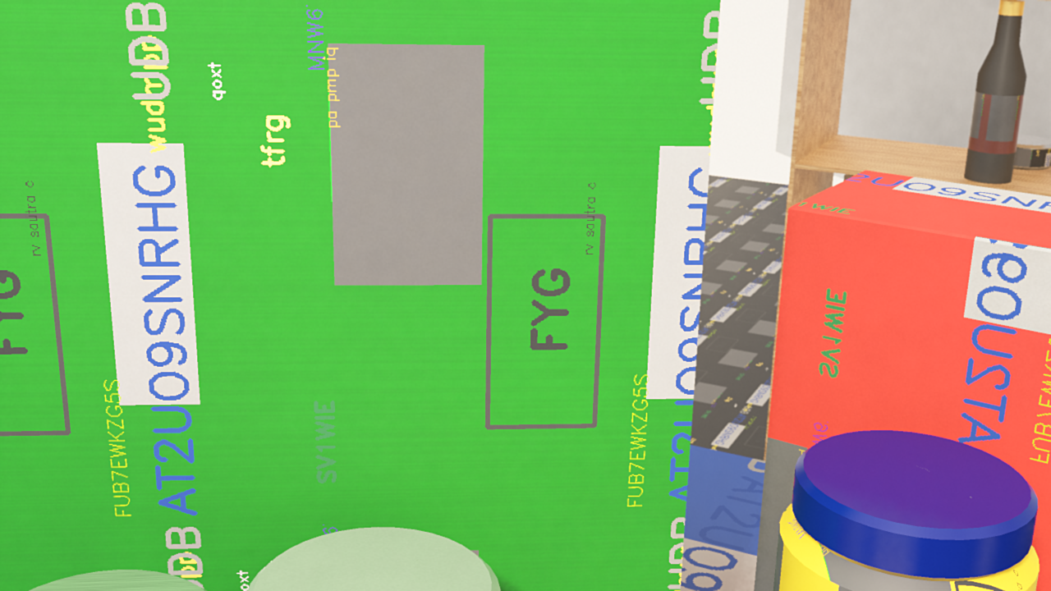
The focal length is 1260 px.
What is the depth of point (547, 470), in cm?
32.4
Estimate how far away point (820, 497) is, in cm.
33.2
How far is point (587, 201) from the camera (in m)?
0.302
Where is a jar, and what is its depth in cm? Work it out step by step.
Location: (906, 518)
Edge pixels: (786, 510), (1037, 510)
Apparent size = 1037 − 786 = 251 px
Actual size ≈ 6.5 cm
Distance from the camera = focal length × actual size ÷ apparent size = 1260 × 6.5 ÷ 251 = 32.6 cm
